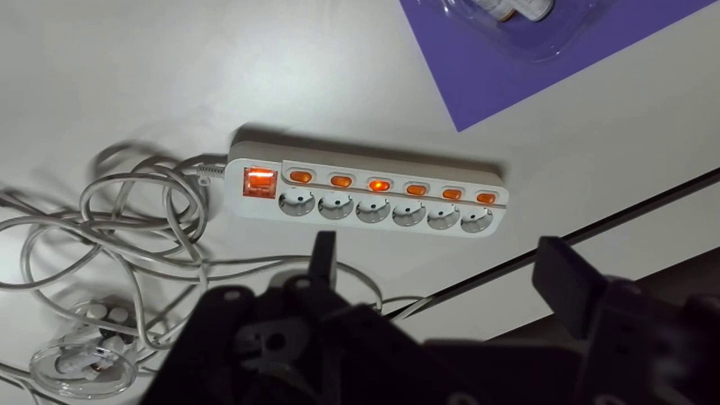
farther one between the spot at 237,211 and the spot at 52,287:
the spot at 52,287
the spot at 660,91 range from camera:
45.4 cm
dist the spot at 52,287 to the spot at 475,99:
56.1 cm
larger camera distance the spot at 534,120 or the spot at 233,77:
the spot at 534,120
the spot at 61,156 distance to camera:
41.9 cm
